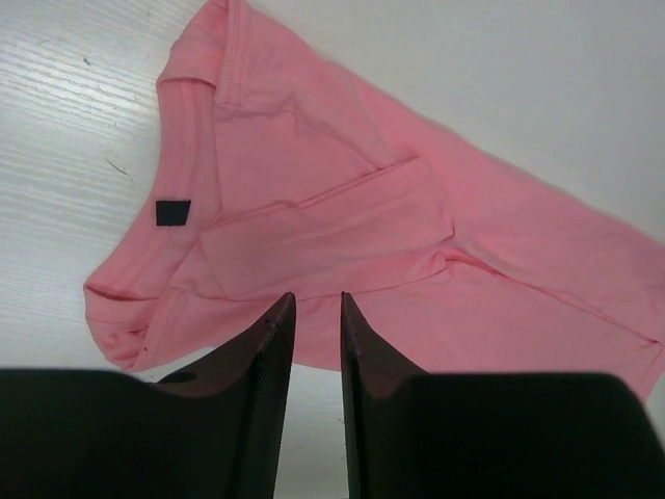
Seen from the camera, the spot at pixel (372,305) lies at a depth of 13 inches.
The camera depth at the shirt at pixel (343,229) is 12 inches.
In the real scene, the spot at pixel (358,370) and the shirt at pixel (343,229) are separated by 9 inches, point to point.
